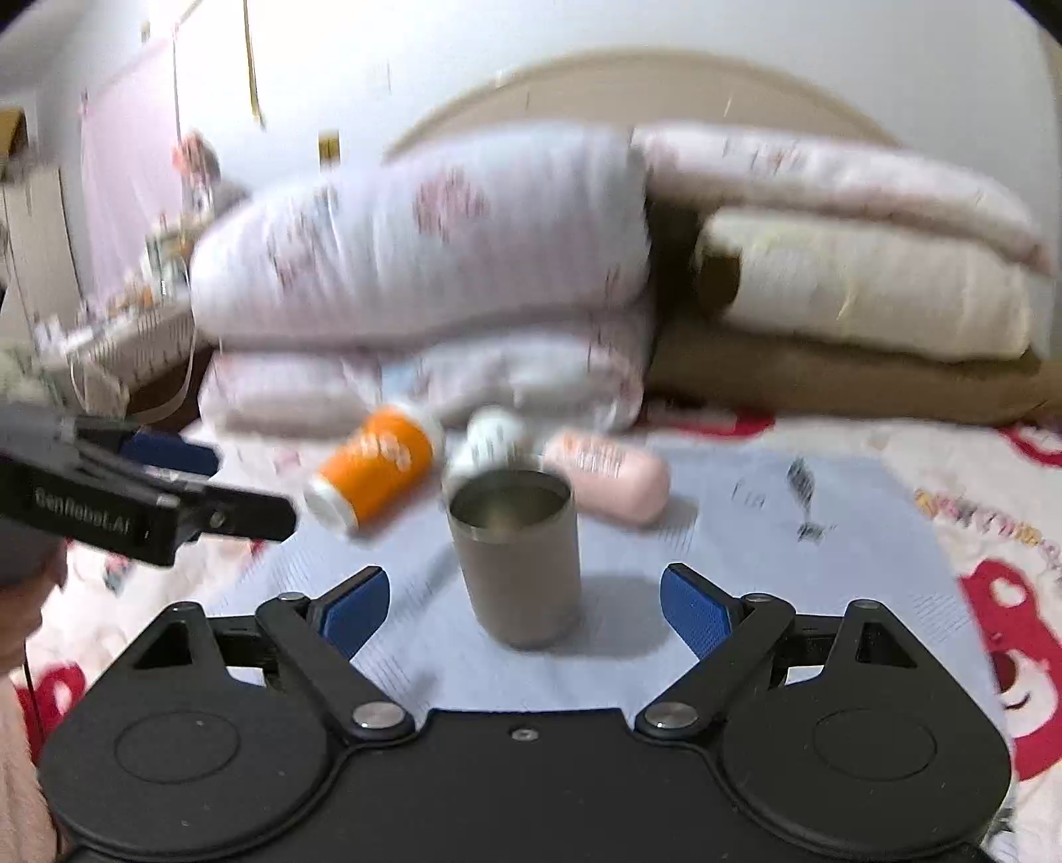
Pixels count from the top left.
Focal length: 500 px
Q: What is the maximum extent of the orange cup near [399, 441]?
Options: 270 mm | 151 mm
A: 151 mm
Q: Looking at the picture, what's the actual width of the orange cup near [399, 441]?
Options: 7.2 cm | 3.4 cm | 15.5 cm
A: 7.2 cm
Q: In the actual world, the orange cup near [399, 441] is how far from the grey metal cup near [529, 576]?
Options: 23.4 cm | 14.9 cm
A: 23.4 cm
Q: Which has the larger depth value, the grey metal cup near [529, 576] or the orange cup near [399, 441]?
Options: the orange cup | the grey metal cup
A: the orange cup
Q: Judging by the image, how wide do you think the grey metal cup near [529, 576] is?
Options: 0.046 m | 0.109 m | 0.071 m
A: 0.071 m
